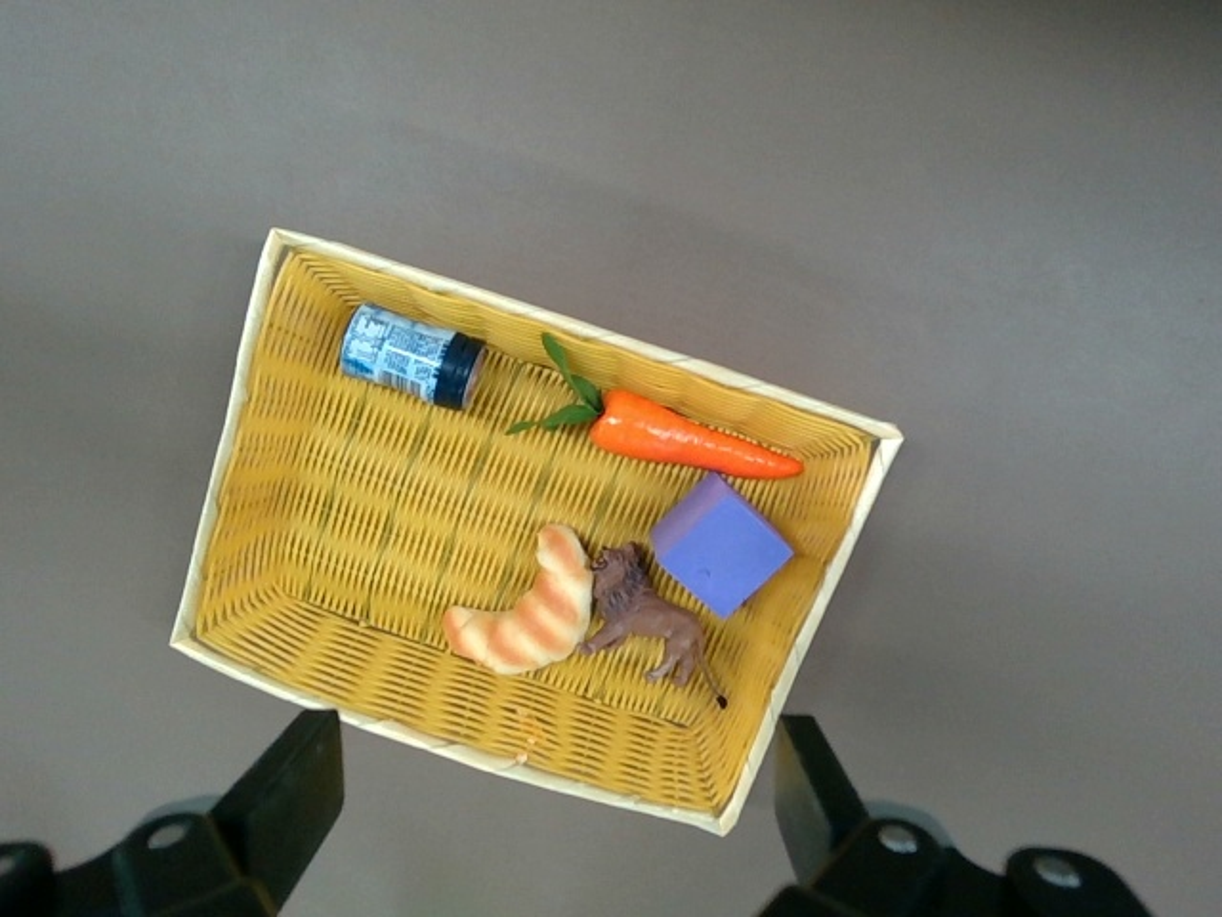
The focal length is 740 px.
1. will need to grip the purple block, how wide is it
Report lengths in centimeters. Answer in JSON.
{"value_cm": 7.5}
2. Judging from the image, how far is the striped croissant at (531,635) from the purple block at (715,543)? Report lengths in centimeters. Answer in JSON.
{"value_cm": 14.0}
